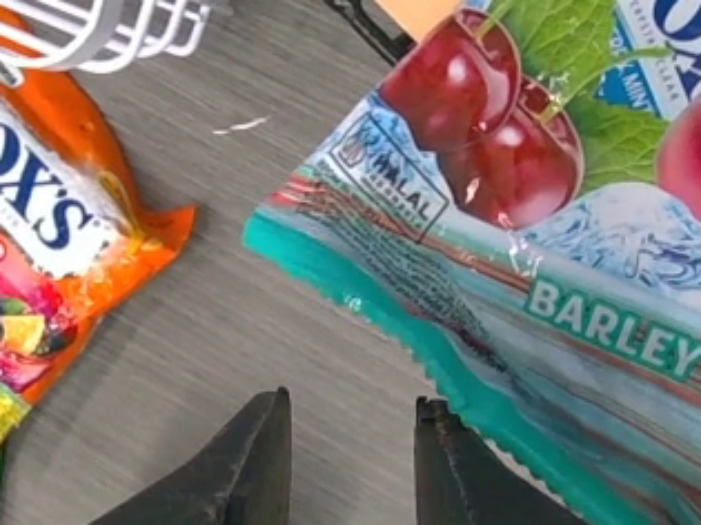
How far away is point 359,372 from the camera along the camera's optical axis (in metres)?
0.32

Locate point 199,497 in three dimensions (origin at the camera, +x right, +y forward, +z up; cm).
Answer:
(-1.6, 9.2, -2.5)

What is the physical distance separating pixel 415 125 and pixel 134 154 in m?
0.24

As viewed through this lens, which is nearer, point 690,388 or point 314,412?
point 690,388

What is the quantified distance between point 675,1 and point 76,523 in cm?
33.1

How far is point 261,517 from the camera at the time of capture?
0.10 meters

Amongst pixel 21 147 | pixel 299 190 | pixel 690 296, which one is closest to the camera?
pixel 690 296

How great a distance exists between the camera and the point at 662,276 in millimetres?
109

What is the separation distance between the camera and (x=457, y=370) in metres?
0.13

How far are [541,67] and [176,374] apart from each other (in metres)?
0.26

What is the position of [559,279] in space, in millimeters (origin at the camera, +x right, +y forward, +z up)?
(27, 114, -2)

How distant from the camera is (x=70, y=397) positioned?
358 millimetres

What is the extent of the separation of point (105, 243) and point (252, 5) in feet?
0.33

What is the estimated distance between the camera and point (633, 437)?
11.4 centimetres

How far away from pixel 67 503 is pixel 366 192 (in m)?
0.29

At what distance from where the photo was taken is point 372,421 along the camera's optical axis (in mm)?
324

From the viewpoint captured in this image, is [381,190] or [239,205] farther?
[239,205]

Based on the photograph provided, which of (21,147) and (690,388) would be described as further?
(21,147)

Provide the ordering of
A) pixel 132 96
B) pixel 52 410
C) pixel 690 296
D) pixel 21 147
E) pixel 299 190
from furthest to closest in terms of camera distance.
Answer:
pixel 52 410 → pixel 132 96 → pixel 21 147 → pixel 299 190 → pixel 690 296

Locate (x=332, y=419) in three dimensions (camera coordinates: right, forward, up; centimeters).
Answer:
(-0.7, 32.8, -6.0)

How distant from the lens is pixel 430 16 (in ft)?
0.46

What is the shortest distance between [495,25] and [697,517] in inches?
2.77

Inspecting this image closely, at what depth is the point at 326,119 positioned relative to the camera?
1.046 feet
